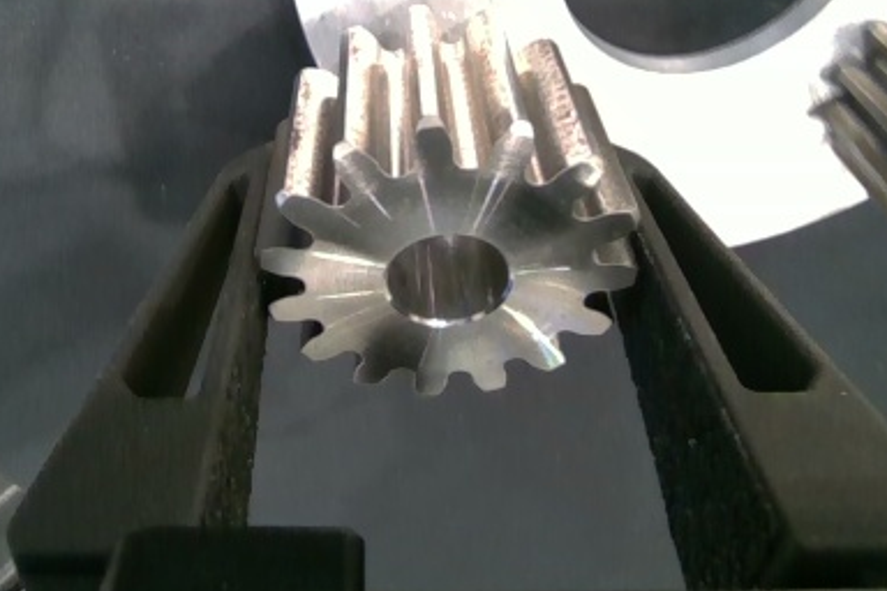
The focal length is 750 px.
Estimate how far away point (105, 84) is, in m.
0.15
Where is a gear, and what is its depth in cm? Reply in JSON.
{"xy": [458, 199], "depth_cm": 8.9}
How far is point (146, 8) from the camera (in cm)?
14.1
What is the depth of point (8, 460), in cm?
23.1
